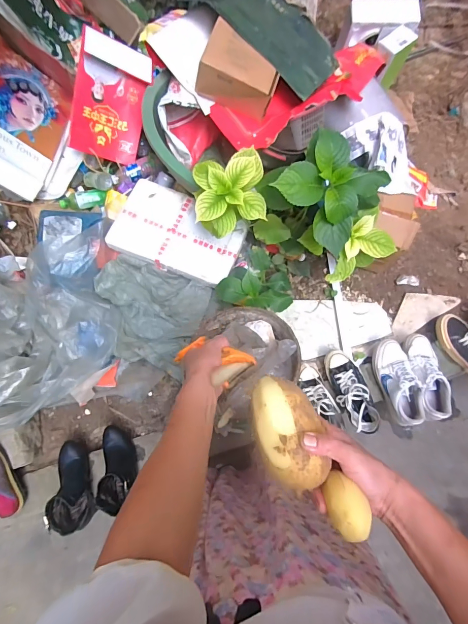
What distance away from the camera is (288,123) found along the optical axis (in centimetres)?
111.5

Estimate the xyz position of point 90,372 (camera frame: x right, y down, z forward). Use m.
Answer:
(-0.472, 0.199, 1.137)

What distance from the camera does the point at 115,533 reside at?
312 mm

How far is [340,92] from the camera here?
115.4 centimetres

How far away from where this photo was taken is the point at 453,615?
321 mm

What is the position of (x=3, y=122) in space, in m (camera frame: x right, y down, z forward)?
(-0.772, -0.636, 1.160)

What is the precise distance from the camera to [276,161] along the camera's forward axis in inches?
45.10

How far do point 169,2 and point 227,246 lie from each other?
111.1 cm

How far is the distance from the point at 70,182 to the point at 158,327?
2.099ft

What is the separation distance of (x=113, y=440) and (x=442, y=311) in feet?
3.81

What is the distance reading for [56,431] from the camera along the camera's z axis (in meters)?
1.11

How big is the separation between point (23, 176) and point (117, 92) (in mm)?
433

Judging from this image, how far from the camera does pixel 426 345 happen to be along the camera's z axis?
1.11 metres

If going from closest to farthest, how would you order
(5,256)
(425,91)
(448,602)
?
(448,602) < (5,256) < (425,91)

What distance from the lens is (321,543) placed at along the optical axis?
1.602ft

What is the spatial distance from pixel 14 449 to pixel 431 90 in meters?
2.05

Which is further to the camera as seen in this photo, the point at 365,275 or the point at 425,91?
the point at 425,91

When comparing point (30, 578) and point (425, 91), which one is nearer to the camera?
point (30, 578)

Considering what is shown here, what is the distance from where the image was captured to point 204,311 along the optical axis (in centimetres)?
119.4

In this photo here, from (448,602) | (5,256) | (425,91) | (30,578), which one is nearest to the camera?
(448,602)

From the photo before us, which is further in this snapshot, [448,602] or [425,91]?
[425,91]

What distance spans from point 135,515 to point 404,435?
1214 mm

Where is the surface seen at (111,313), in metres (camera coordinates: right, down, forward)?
(-0.420, 0.004, 1.191)
